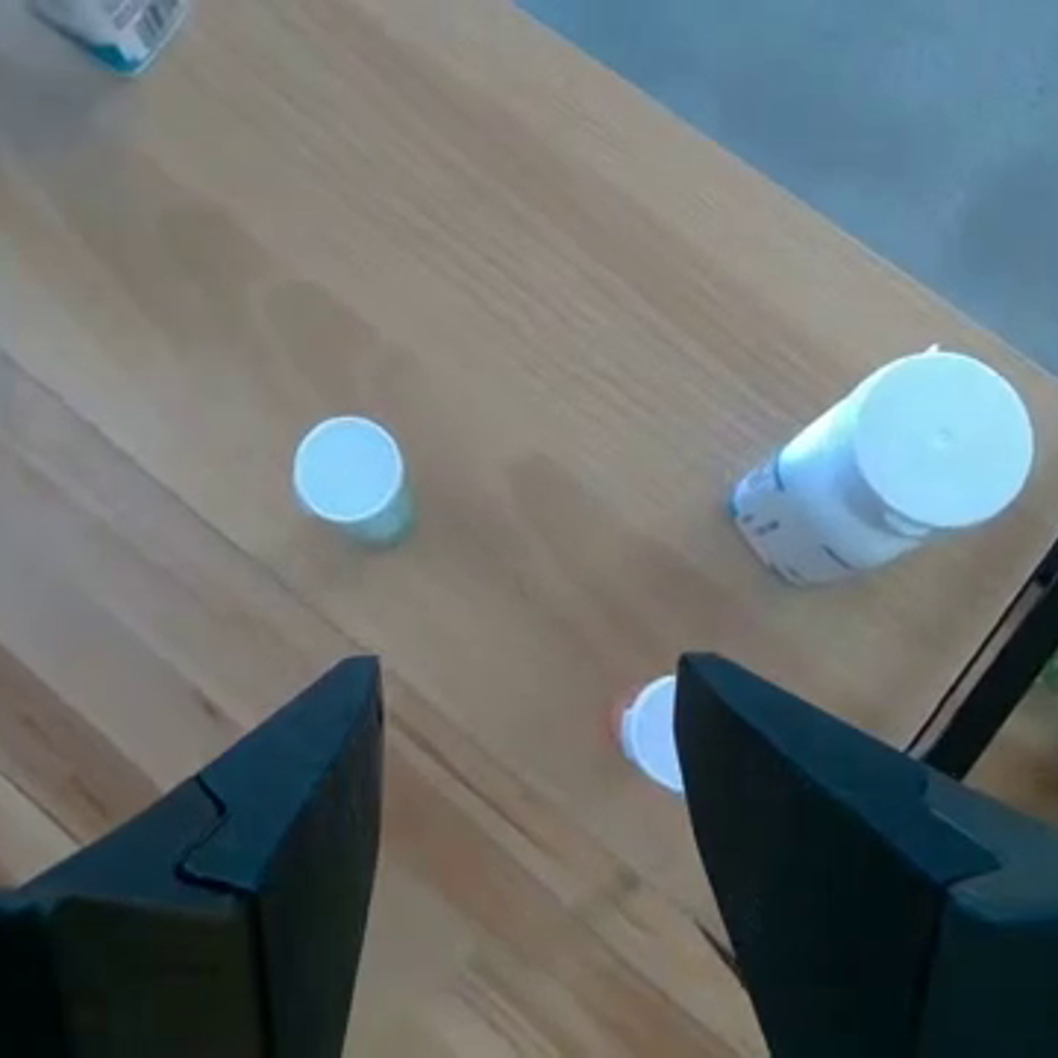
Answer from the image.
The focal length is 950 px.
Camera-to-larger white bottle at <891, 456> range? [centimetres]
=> I'd say 20.4 centimeters.
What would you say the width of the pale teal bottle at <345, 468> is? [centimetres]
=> Best guess: 2.8 centimeters.
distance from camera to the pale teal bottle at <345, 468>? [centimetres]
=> Looks like 23.0 centimeters.
